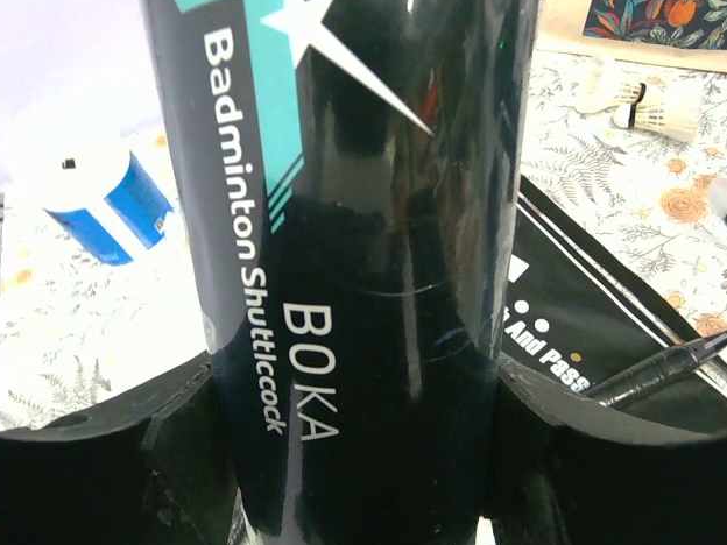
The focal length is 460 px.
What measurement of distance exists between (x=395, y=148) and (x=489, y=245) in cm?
2.5

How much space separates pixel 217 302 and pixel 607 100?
580mm

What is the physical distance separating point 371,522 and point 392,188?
0.06 m

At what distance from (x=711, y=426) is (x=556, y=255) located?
0.18m

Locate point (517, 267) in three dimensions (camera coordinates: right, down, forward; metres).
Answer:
(0.148, -0.005, 0.436)

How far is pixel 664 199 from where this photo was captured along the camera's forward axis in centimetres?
47.1

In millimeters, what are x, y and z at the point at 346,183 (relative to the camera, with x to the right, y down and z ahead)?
(-2, -12, 64)

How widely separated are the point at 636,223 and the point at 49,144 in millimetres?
582

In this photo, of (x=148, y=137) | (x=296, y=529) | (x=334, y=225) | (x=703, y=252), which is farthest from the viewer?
(x=148, y=137)

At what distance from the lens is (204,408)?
0.09 metres

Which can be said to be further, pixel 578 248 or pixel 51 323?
pixel 51 323

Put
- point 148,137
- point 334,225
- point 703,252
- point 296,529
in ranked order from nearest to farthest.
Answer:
point 334,225 < point 296,529 < point 703,252 < point 148,137

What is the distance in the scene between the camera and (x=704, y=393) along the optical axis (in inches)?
13.82

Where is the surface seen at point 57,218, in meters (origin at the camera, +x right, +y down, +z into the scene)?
(-0.315, -0.056, 0.464)

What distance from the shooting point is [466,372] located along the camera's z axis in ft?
0.27

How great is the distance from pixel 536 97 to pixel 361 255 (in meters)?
0.60

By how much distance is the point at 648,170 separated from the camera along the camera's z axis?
494mm

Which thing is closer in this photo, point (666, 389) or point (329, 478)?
point (329, 478)

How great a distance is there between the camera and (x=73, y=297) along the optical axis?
20.41 inches

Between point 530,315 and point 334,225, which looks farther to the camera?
point 530,315

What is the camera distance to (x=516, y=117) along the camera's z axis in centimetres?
7.1

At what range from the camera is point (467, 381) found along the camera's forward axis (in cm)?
8.2

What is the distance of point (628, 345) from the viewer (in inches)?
15.09
